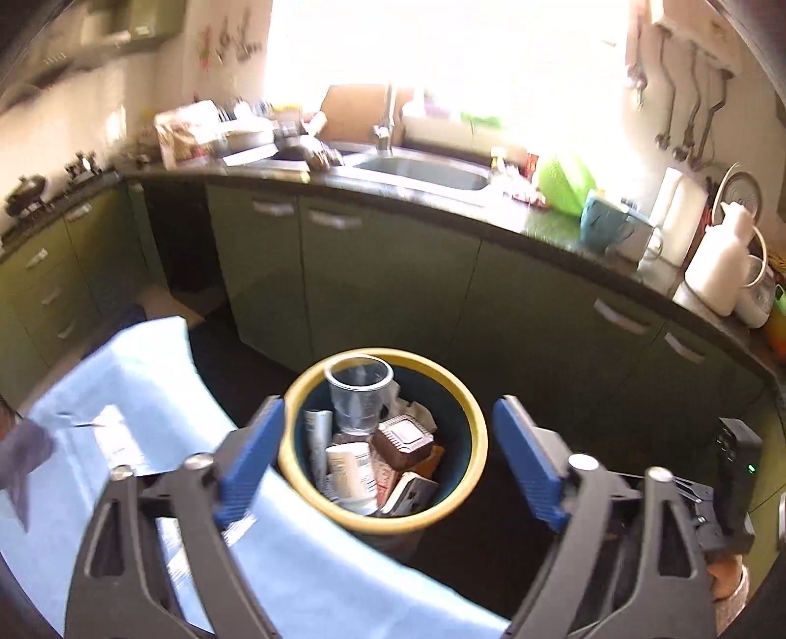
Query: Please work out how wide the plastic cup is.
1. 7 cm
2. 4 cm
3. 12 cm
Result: 1
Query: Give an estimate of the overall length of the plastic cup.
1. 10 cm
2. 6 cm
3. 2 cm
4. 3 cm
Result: 1
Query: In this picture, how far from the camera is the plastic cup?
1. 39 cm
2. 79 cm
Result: 1
